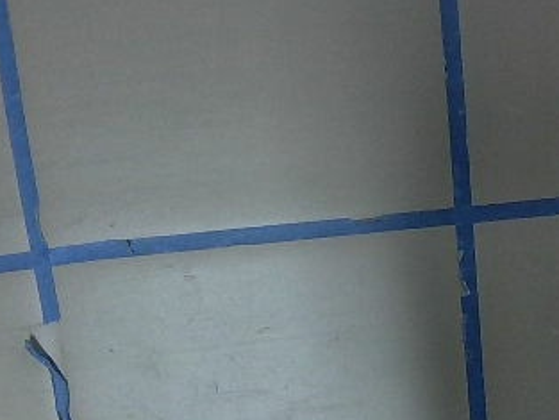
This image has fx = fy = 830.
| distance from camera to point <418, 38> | 459 mm |
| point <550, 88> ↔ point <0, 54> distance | 303 mm |
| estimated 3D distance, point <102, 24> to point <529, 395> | 320 mm |
